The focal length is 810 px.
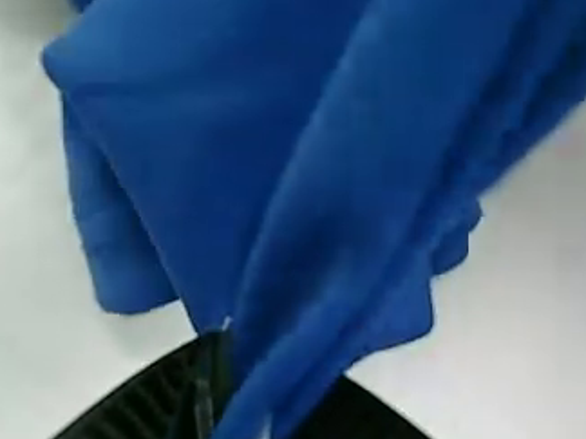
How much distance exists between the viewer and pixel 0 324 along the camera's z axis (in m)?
0.190

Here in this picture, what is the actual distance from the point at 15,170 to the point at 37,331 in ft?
0.124

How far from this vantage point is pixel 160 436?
0.106 metres

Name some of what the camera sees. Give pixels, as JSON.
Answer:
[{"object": "blue shirt", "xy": [331, 49]}]

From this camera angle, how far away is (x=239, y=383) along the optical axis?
12.0 centimetres

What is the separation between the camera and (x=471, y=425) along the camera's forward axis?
0.185 metres

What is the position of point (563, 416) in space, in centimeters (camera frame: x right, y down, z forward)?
(6.1, 4.4, 18.3)

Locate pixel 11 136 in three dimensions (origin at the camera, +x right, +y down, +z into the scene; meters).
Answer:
(-0.061, -0.018, 0.179)

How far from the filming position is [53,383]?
19.2cm

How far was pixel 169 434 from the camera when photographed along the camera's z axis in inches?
4.19

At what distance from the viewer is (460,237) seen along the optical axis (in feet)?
0.569

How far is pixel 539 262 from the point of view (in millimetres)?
175

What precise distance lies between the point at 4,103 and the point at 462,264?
105 millimetres

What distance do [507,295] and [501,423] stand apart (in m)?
0.031
